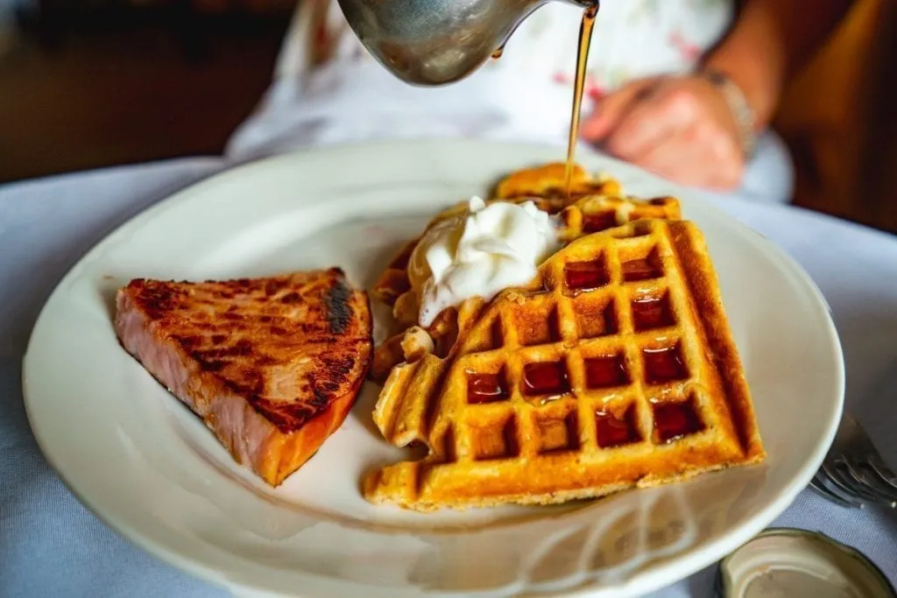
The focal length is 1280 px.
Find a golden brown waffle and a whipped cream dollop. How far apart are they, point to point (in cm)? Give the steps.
Golden brown waffle: pixel (575, 381), depth: about 41.0 cm
Whipped cream dollop: pixel (480, 254), depth: about 43.3 cm
Offset across the image: about 5.1 cm
Depth offset = 43.3 - 41.0 = 2.3 cm
Straight-line distance = sqrt(offset across the image^2 + depth offset^2) = sqrt(5.1^2 + 2.3^2) = 5.6 cm
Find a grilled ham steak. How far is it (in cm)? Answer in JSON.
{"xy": [255, 358], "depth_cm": 42.6}
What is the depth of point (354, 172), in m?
0.537
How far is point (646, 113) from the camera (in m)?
0.625
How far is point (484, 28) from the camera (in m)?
0.397
